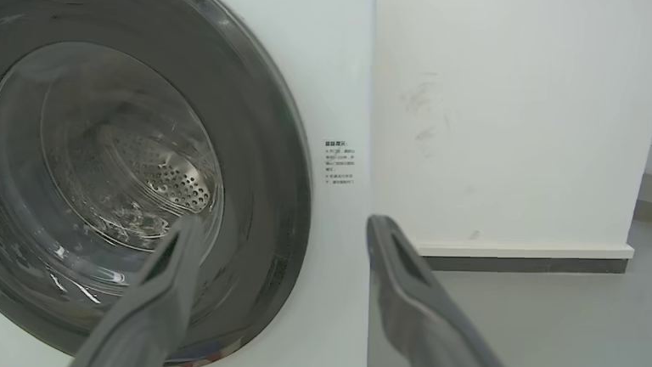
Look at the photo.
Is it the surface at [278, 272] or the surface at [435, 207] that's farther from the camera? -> The surface at [435, 207]
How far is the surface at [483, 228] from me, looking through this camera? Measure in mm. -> 1114mm
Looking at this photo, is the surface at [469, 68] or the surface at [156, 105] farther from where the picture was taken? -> The surface at [469, 68]
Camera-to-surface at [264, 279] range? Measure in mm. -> 435mm
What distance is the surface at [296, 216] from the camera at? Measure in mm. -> 403mm
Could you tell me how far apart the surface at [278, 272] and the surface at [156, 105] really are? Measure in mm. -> 231mm
